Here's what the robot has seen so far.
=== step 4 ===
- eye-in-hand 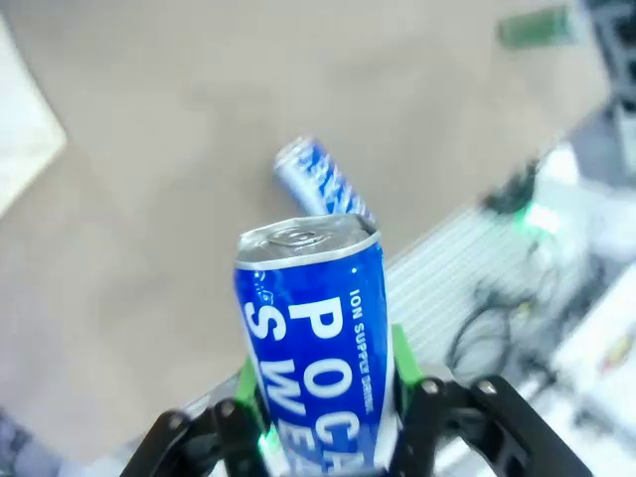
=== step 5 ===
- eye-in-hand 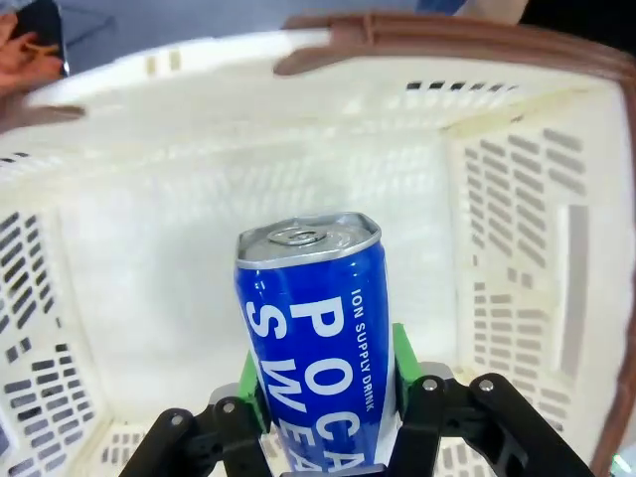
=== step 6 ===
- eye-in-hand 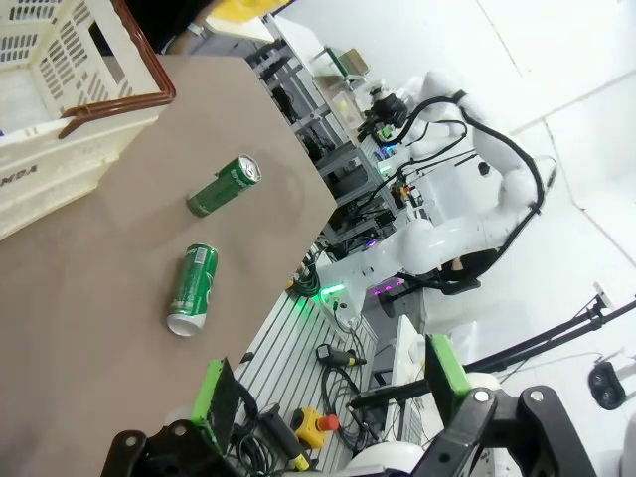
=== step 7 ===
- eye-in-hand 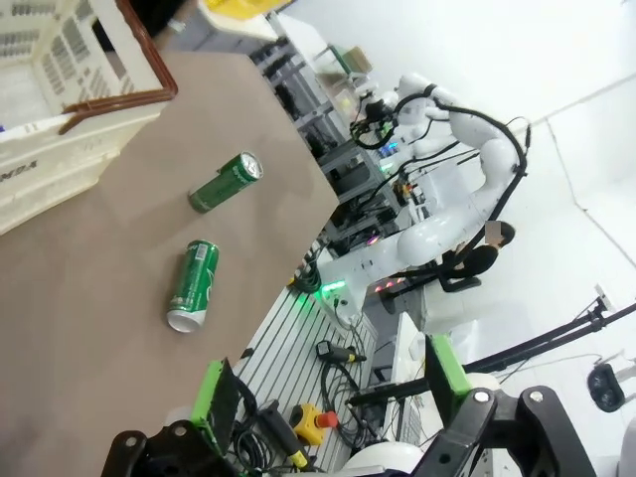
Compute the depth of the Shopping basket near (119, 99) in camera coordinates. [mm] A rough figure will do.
292 mm
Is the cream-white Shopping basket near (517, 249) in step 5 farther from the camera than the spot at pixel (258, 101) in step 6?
no
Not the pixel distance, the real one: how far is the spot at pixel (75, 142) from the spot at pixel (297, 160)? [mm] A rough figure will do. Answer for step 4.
234 mm
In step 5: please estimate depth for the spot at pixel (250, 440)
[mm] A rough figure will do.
95 mm
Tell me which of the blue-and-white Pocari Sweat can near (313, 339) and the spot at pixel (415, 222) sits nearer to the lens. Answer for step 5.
the blue-and-white Pocari Sweat can near (313, 339)
